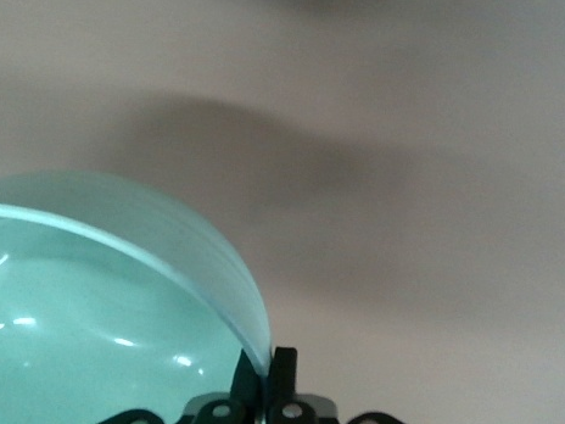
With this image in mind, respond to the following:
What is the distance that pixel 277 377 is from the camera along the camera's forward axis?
0.138 meters

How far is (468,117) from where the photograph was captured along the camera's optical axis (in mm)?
217

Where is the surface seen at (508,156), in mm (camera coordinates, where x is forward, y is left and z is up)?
(226, -111, 27)

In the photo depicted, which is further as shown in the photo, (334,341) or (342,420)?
(342,420)

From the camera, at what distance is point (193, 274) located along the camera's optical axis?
0.405ft

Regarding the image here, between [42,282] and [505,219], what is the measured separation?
0.731 ft

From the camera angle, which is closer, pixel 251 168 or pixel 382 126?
pixel 382 126

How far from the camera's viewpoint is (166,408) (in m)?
0.193

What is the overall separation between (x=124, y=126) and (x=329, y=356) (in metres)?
0.203

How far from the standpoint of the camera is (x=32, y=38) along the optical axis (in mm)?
221

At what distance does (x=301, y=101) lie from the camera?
22.3 cm

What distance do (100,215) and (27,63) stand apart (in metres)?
0.150

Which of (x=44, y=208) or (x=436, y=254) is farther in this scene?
(x=436, y=254)

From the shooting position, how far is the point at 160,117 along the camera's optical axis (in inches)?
9.33

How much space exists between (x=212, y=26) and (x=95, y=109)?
7.6cm

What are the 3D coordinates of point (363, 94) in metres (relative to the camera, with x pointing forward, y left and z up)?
(0.217, -0.038, 0.055)

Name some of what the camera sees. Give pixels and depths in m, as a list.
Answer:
- green bowl (93, 313): 0.193 m
- table (458, 93): 0.211 m

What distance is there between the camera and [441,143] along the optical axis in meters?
0.226
